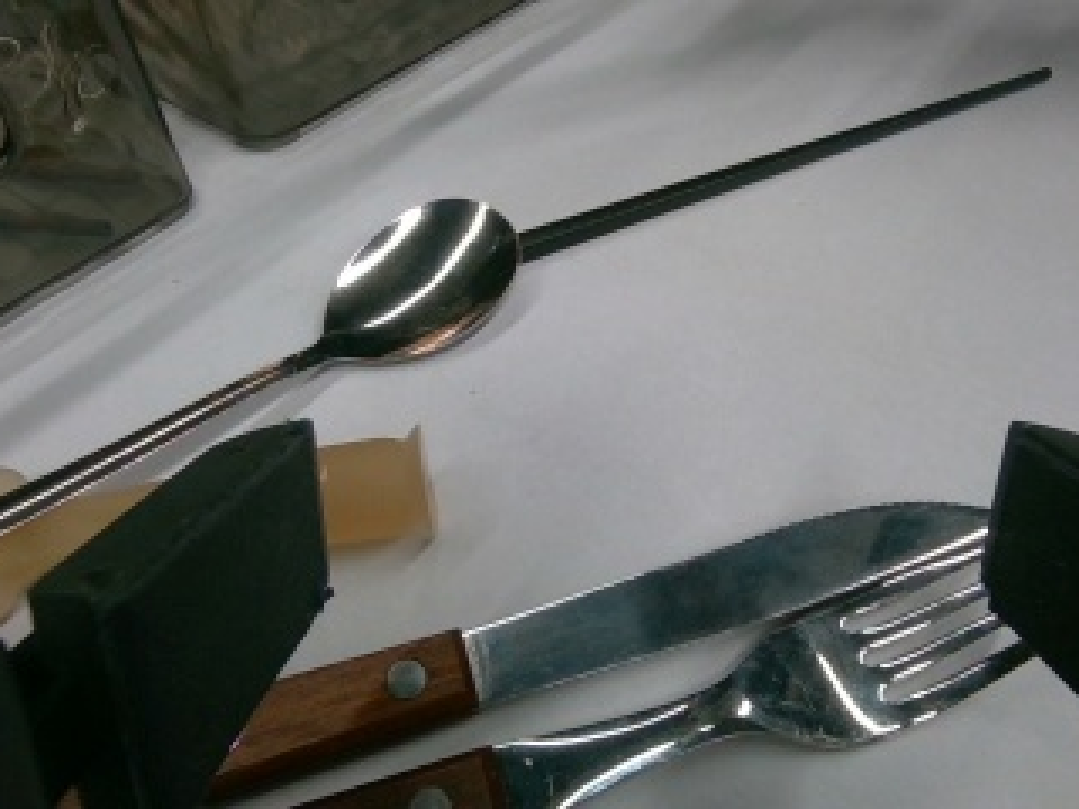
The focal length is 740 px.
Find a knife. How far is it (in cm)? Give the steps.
Position in the image: (369, 699)
Edge pixels: (578, 593), (602, 667)
Size in the image = sqrt((602 - 578)^2 + (667 - 593)^2) = 78 px
Real size ≈ 1.3 cm
Depth = focal length * real size / size in the image = 740 * 1.3 / 78 = 12.3 cm
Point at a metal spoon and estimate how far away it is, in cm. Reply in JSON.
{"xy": [423, 281], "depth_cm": 16.9}
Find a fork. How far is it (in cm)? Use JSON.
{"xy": [851, 675], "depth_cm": 12.2}
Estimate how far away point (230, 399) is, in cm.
15.3
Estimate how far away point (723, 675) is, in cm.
12.3
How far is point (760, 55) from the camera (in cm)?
27.0
